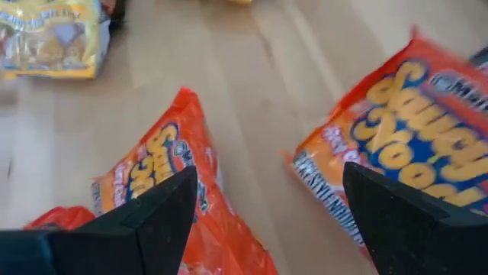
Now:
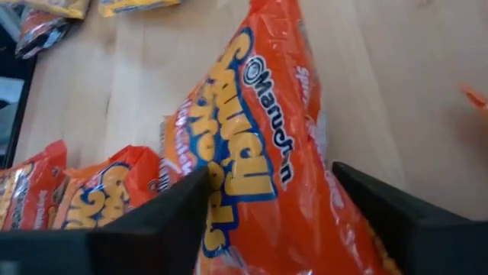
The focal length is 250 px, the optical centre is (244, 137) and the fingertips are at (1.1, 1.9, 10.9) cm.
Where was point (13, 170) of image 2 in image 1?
out of view
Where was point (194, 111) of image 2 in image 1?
[134, 173]
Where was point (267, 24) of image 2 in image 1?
[186, 123]
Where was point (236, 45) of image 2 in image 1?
[167, 132]
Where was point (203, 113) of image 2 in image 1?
[138, 174]
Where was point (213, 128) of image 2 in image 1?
[148, 183]
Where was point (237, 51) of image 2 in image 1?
[168, 136]
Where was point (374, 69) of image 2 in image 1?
[244, 136]
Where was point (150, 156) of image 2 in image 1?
[86, 215]
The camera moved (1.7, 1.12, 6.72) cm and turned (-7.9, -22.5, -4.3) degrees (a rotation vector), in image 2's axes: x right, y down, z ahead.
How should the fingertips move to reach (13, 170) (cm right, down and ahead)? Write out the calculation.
In image 1: out of view, so can't triangulate
Depth ≈ 23.9 cm
Right of the camera ≈ -22.4 cm
Down from the camera ≈ 3.2 cm
From the fingertips = (right, down, depth) - fingertips = (-22.4, 3.2, 23.9) - (1.1, 1.9, 10.9) = (-23.5, 1.3, 13.0) cm
Between the fingers? no
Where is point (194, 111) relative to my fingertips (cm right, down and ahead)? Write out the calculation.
In image 1: (134, 173)
Lens distortion: small
With the camera's turn undone = (134, 173) rotated by (7.9, 22.5, 4.3) degrees = (238, 132)
Parallax in x = 238 - 194 = 44 px
Pixels from centre = 238 - 244 = -6 px
Depth = (focal length · move right - pixels from centre · move ahead) / parallax = (250 · 1.7 - (-6) · 6.72) / 44 = (425 - (-40.32)) / 44 = 465.32 / 44 = 10.6 cm
Right of the camera = (x - centre x) · depth / focal length = (194 - 244) · 10.6 / 250 = -2.1 cm
Down from the camera = (y - centre y) · depth / focal length = (111 - 137) · 10.6 / 250 = -1.1 cm
From the fingertips = (right, down, depth) - fingertips = (-2.1, -1.1, 10.6) - (1.1, 1.9, 10.9) = (-3.2, -3.0, -0.3) cm
Between the fingers? no
